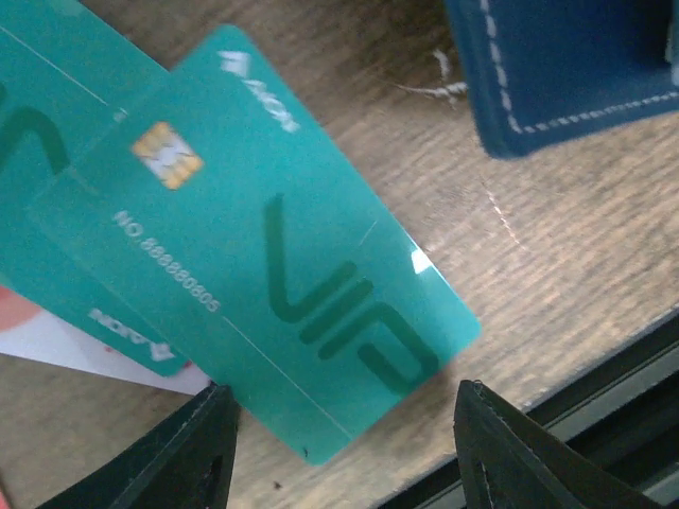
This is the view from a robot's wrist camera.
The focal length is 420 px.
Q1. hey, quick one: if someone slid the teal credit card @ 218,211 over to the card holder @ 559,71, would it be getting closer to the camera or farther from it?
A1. Closer

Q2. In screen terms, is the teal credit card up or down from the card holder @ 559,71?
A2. Down

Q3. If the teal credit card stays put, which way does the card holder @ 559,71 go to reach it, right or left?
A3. Left

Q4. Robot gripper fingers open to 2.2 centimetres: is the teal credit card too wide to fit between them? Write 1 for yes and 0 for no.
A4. 1

